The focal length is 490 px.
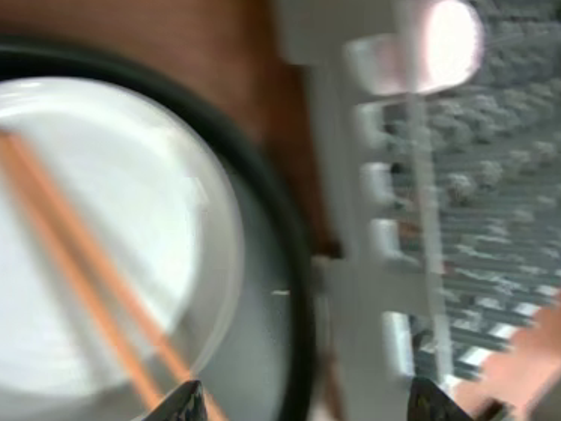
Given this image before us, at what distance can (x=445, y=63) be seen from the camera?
316 mm

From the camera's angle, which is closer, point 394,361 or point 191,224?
point 191,224

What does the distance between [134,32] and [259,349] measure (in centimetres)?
22.5

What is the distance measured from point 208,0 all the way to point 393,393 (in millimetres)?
312

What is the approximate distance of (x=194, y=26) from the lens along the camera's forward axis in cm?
32.0

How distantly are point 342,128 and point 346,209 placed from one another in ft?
0.195

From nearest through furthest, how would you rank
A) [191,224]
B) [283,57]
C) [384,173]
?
[191,224] → [384,173] → [283,57]

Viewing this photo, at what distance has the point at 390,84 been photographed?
318 mm

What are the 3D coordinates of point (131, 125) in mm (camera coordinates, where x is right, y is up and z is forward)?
(-83, 48, 283)

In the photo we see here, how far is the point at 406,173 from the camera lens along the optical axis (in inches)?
12.99

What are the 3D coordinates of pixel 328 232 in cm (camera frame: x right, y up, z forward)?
(4.0, -1.8, 39.4)

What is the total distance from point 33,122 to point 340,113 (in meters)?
0.190

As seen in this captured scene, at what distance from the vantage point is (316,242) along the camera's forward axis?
0.389m

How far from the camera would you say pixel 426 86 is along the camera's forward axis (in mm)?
326

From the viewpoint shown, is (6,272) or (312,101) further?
(312,101)

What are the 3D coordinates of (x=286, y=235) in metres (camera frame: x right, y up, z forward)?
(0.005, -0.018, 0.357)

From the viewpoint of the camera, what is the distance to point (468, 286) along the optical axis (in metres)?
0.460

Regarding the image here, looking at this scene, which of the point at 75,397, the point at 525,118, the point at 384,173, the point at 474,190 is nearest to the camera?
the point at 75,397

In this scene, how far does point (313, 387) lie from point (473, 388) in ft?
0.950

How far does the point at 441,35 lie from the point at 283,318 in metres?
0.225

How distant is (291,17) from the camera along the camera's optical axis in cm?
35.3

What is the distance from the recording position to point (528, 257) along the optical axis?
0.522 m

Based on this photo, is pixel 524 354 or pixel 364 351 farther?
pixel 524 354
